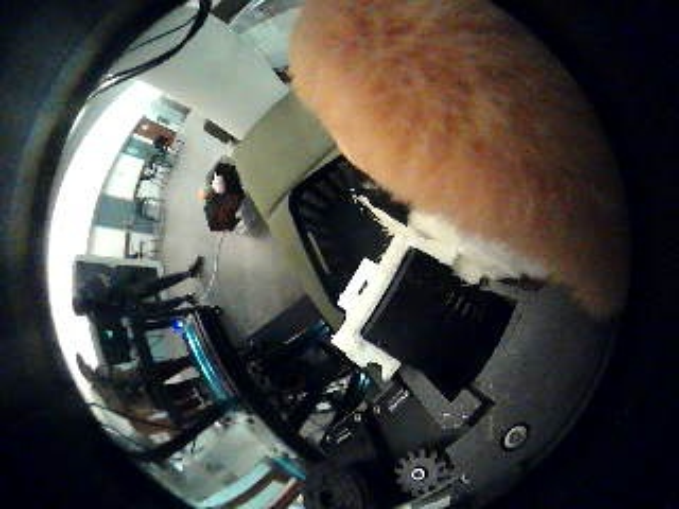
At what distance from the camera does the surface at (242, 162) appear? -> about 0.67 m
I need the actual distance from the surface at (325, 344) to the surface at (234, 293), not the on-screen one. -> about 1.14 m
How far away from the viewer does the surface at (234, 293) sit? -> about 1.28 m
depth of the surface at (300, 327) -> about 0.61 m
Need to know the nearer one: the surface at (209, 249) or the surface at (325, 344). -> the surface at (325, 344)
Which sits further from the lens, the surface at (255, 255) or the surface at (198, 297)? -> the surface at (198, 297)
